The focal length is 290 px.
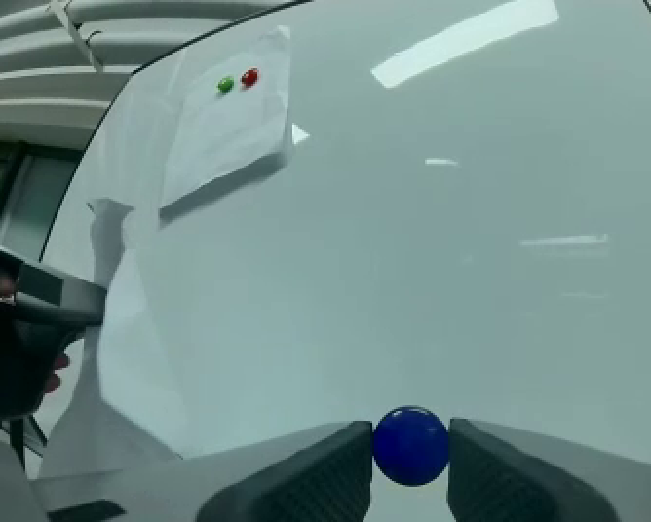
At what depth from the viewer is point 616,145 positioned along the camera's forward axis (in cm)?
16.3

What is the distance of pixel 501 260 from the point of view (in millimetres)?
185

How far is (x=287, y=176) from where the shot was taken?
0.306m

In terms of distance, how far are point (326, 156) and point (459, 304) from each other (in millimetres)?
193

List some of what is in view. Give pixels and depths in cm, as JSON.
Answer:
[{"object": "small blue magnet", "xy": [410, 448], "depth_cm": 9.1}]

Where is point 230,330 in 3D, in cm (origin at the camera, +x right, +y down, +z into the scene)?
(-8.8, 6.2, 27.6)

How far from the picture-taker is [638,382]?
0.113 meters

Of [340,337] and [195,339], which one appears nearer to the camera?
[340,337]

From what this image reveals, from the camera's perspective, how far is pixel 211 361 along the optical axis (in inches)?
10.87

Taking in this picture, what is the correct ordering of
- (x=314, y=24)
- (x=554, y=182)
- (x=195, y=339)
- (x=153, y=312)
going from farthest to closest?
(x=314, y=24) → (x=153, y=312) → (x=195, y=339) → (x=554, y=182)

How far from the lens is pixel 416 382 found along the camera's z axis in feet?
0.611

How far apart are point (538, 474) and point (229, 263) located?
29.7 cm

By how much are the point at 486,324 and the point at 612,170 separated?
6.77 inches

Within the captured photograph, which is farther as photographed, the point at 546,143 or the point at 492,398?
the point at 546,143

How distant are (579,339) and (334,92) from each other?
34.6cm

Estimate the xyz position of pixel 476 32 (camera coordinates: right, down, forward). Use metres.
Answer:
(0.158, -0.279, 0.269)

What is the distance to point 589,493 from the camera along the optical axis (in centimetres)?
3.5

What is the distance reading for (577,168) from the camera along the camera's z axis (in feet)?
0.574
